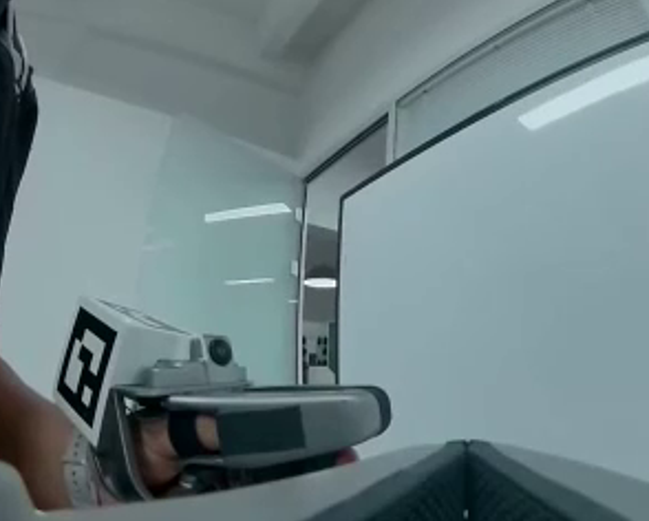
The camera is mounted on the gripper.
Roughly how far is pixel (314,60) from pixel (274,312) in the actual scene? 1.98 m
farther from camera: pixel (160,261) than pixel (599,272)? yes
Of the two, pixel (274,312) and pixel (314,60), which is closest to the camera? pixel (274,312)
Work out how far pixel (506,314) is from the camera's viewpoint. 0.49 m
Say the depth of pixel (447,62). 1.22 m
